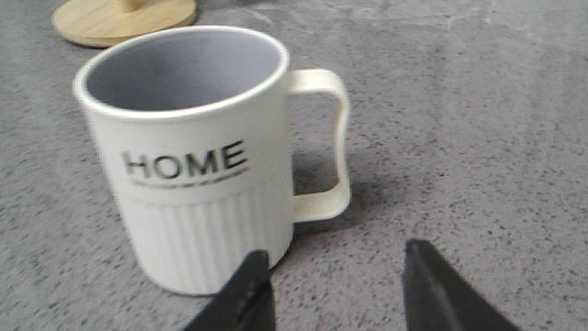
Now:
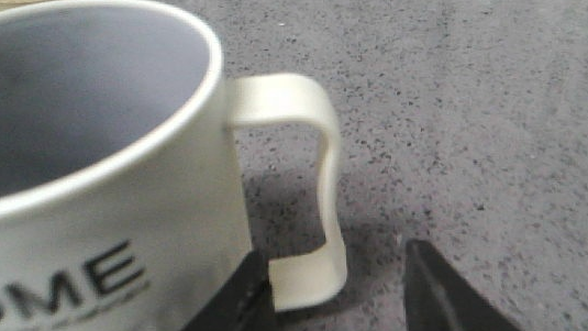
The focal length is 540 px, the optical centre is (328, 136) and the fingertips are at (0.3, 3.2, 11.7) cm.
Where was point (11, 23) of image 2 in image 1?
[157, 39]
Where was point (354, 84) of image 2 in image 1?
[359, 98]
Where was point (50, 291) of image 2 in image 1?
[204, 161]
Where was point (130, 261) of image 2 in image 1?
[241, 152]
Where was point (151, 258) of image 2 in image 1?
[250, 154]
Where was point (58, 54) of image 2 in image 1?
[184, 58]
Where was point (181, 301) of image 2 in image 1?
[260, 186]
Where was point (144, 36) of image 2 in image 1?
[237, 49]
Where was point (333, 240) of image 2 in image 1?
[343, 179]
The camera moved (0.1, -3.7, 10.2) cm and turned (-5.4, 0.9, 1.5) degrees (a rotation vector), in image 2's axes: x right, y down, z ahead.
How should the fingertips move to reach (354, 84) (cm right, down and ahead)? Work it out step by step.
In image 1: (359, 98)
Lens distortion: small
Corrected for the turn = (359, 98) rotated by (5.4, -0.9, -1.5) degrees = (349, 46)
Disparity in y = 46 − 84 = -38 px
Pixels from centre = 46 − 136 = -90 px
Depth = (focal length × move down − pixels from centre × move ahead) / disparity = (540 × (-3.7) − (-90) × 10.2) / (-38) = (-1998 − (-918)) / (-38) = -1080 / (-38) = 28.4 cm
Right of the camera = (x − centre x) × depth / focal length = (354 − 328) × 28.4 / 540 = 1.4 cm
Down from the camera = (y − centre y) × depth / focal length = (84 − 136) × 28.4 / 540 = -2.7 cm
Offset = (right, down, depth) − fingertips = (1.4, -2.7, 28.4) − (0.3, 3.2, 11.7) = (1.1, -5.9, 16.7) cm
Between the fingers? no
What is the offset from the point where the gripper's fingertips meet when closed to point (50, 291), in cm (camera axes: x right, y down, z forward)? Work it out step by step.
In image 1: (204, 161)
Lens distortion: small
Corrected for the turn = (204, 161) rotated by (5.4, -0.9, -1.5) degrees = (195, 113)
Disparity in y = 113 − 291 = -178 px
Pixels from centre = 113 − 136 = -23 px
Depth = (focal length × move down − pixels from centre × move ahead) / disparity = (540 × (-3.7) − (-23) × 10.2) / (-178) = (-1998 − (-234.6)) / (-178) = -1763.4 / (-178) = 9.9 cm
Right of the camera = (x − centre x) × depth / focal length = (50 − 328) × 9.9 / 540 = -5.1 cm
Down from the camera = (y − centre y) × depth / focal length = (291 − 136) × 9.9 / 540 = 2.8 cm
Offset = (right, down, depth) − fingertips = (-5.1, 2.8, 9.9) − (0.3, 3.2, 11.7) = (-5.4, -0.4, -1.8) cm
Between the fingers? no
